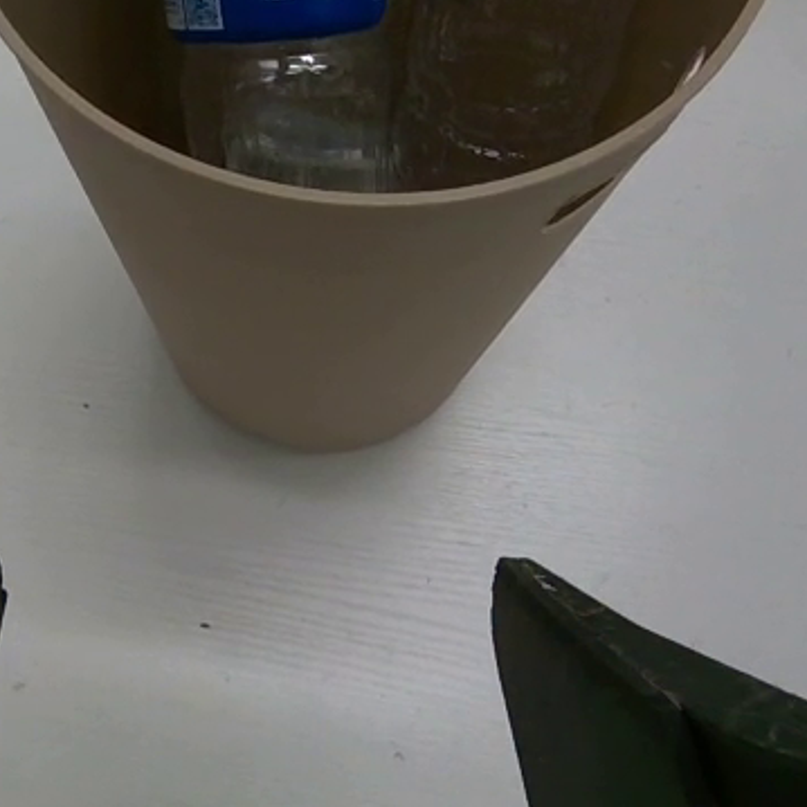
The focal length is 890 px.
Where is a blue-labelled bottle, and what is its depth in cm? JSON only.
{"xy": [273, 7], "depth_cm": 22.3}
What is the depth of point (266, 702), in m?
0.390
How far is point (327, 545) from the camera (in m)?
0.406
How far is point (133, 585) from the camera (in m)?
0.402
